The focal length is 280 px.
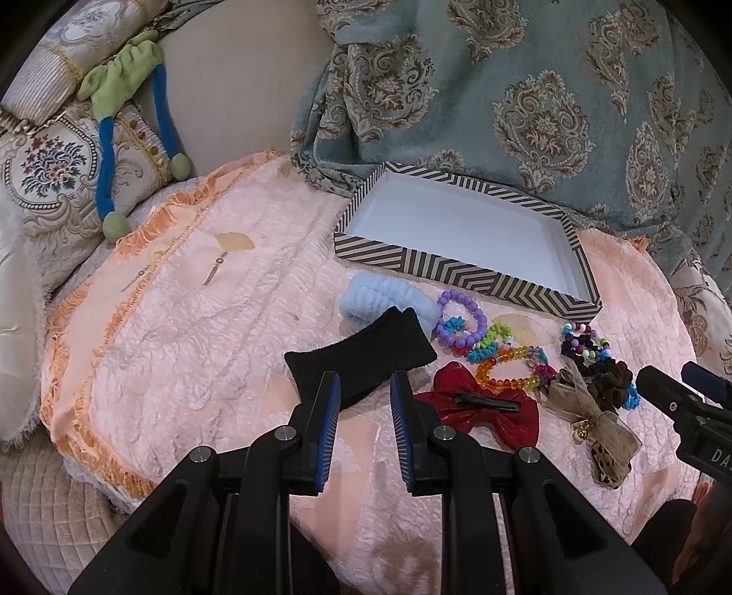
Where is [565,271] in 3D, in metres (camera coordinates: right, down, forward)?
(0.287, -0.051, 0.330)

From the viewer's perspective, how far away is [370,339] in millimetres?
203

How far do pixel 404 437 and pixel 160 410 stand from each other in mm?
220

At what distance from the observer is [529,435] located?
17.4cm

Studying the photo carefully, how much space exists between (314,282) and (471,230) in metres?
0.23

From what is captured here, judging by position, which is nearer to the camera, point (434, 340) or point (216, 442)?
point (216, 442)

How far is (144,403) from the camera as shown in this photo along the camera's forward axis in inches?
7.18

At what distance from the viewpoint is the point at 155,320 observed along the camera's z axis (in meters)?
0.24

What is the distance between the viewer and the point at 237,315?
0.843 ft

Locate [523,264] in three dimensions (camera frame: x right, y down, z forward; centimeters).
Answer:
(20.8, -5.6, 33.0)

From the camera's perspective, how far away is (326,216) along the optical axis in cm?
37.3

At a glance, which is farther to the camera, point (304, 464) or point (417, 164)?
point (417, 164)

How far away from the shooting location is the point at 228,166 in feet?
1.63

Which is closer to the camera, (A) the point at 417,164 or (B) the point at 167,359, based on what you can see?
(B) the point at 167,359

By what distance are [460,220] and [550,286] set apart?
0.16 meters

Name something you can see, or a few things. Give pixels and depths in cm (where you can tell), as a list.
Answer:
- purple bead bracelet (460, 320)
- black headband (361, 357): 19.7 cm
- orange-to-rainbow crystal bracelet (508, 366)
- pink bedspread (192, 330): 23.8 cm
- pale blue fluffy band (366, 298)
- embroidered cushion (50, 174)

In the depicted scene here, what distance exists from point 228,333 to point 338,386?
175 millimetres

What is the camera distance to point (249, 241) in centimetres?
34.6
